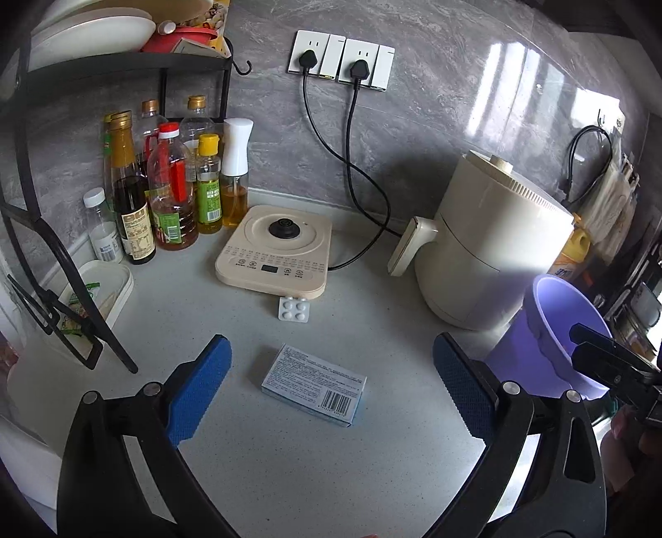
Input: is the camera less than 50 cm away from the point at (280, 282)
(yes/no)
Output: Yes.
